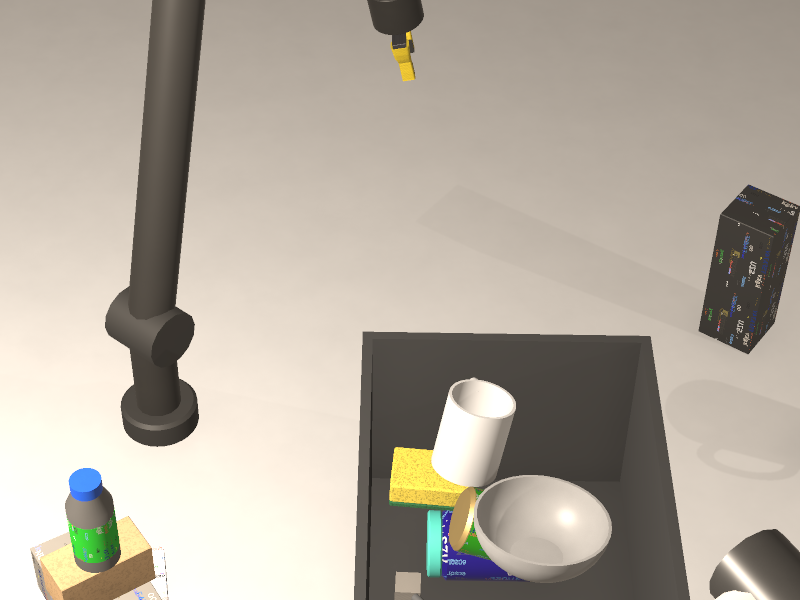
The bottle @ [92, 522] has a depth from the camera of 1.6 meters.
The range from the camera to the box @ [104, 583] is 1.6 meters.
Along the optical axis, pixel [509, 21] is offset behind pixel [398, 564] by 0.8 meters.
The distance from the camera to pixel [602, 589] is 1.8 meters.
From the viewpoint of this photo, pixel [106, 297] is 2.1 meters away.
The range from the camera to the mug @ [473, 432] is 1.6 meters.
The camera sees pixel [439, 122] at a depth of 2.4 meters.
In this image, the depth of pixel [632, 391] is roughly 1.8 meters.
